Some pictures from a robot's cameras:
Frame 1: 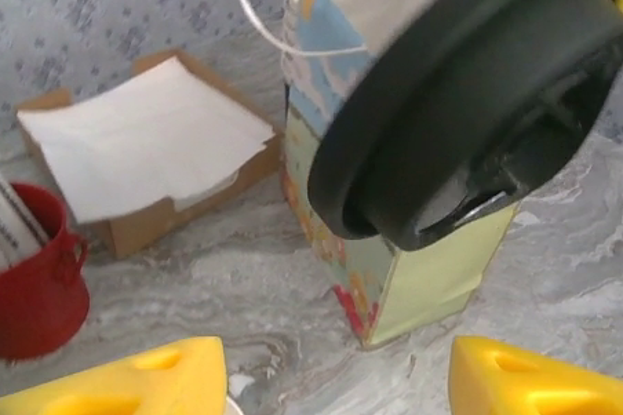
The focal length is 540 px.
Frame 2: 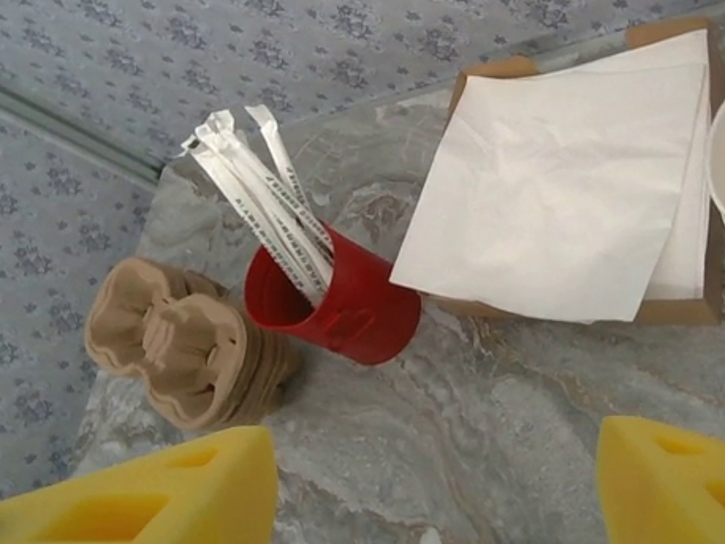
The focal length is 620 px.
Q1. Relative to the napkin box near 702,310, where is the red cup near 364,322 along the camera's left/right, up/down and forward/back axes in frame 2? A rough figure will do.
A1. 22 cm to the left, 2 cm down, 10 cm forward.

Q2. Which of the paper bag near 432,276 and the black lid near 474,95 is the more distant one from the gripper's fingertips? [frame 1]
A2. The paper bag.

